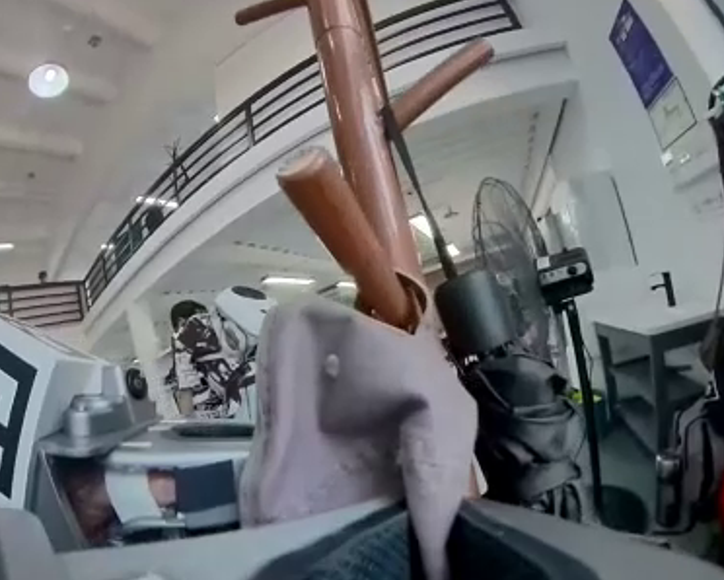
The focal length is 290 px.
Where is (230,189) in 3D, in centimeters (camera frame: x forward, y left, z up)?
(258.9, 114.7, 88.2)

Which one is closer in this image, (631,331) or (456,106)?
(631,331)

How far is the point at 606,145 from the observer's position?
1.34m

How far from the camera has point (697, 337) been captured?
62.9 cm

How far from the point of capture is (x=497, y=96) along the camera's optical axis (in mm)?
1647

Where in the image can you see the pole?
(349, 67)

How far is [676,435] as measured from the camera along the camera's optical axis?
1.984 feet

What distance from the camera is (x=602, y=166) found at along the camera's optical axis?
1.47 m

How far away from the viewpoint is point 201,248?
294.3 cm

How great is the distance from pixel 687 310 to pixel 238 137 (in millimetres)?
3600

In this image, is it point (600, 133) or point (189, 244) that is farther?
point (189, 244)

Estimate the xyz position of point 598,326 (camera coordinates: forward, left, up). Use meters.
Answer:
(1.200, -1.208, -0.138)

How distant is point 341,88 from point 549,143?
2.97 m

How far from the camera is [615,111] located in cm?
111.7

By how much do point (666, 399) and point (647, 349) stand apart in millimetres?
223

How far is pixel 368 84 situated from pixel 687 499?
1.41 metres

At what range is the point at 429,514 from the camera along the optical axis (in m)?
0.07

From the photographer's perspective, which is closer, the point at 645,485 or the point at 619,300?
the point at 645,485
